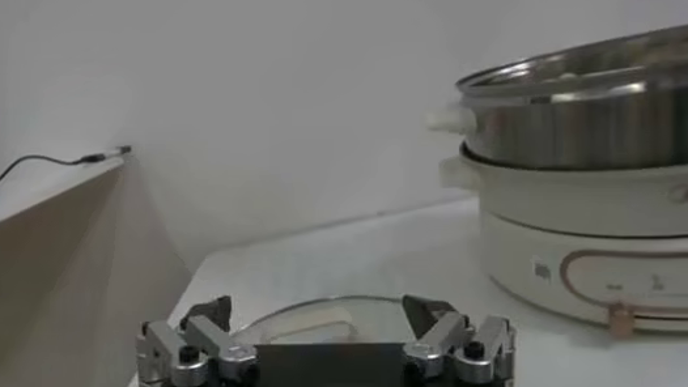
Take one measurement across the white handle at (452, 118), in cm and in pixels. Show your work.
Real size ~ 4.6 cm
Opposite edges: (428, 118), (475, 118)
Size in the image = 475 - 428 = 47 px
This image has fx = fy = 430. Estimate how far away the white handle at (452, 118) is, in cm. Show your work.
Depth = focal length * real size / size in the image = 430 * 4.6 / 47 = 42.1 cm
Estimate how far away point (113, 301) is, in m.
0.846
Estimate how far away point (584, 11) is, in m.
0.651
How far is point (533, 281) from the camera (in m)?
0.397
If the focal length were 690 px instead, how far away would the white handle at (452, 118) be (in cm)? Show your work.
Depth = focal length * real size / size in the image = 690 * 4.6 / 47 = 67.5 cm
